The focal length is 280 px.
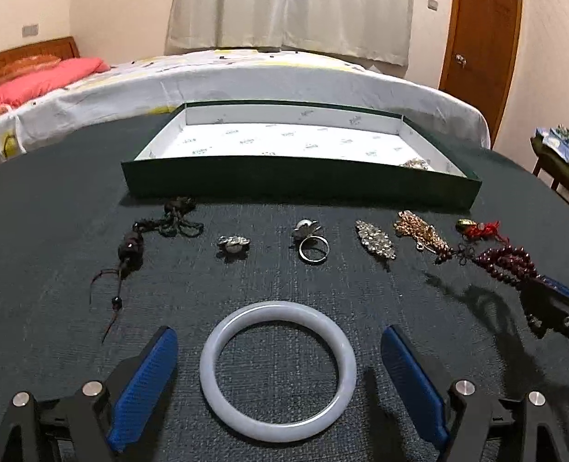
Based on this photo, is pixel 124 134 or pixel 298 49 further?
pixel 298 49

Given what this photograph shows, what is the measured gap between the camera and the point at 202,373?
0.104m

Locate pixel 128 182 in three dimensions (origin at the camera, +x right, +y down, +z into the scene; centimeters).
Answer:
(-13.1, -4.3, 21.1)

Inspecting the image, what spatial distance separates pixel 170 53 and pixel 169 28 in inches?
8.01

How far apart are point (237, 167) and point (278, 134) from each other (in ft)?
0.529

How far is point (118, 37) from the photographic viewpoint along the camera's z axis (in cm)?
145.7

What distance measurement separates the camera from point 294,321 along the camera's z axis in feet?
0.438

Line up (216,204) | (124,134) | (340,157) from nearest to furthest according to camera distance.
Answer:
(216,204) → (340,157) → (124,134)

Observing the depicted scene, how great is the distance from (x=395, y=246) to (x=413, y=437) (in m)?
0.130

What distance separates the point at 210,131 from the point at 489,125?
9.025 ft

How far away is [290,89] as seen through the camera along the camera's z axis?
0.565m

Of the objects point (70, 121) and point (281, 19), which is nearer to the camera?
point (70, 121)

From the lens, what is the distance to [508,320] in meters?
0.139

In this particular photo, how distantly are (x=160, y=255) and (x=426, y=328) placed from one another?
16.7cm

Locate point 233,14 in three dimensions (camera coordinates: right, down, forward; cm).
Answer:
(-32.4, -143.2, 144.2)

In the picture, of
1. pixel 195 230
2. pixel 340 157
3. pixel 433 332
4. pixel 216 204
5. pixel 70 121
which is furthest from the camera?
pixel 70 121

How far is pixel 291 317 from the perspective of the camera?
13.4 cm

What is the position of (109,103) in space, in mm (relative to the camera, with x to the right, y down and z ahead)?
(-415, -317, 539)

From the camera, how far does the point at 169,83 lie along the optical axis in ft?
1.783

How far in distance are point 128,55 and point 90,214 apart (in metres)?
2.124

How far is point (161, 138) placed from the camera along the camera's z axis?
0.288 metres

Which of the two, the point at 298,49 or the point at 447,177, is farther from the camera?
the point at 298,49

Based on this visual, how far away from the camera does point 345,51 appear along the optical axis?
1622 mm
